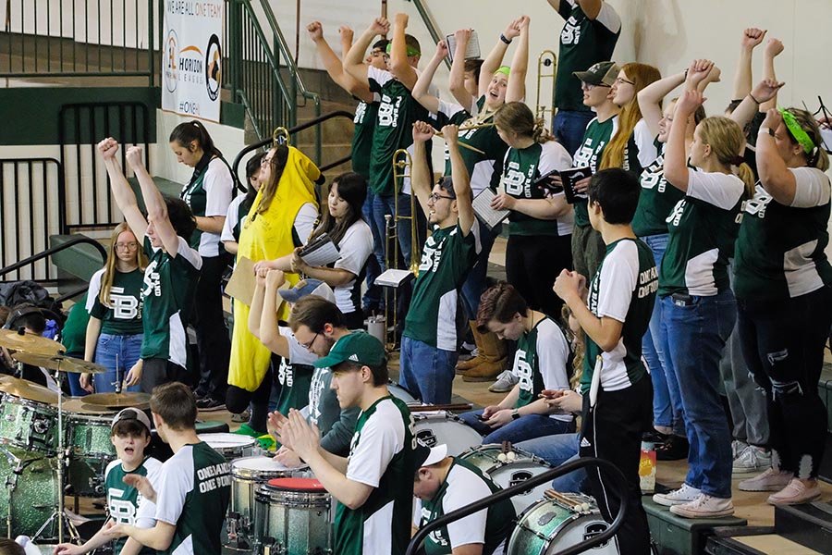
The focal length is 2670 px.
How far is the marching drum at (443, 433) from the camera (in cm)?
1446.9
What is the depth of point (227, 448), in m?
15.180
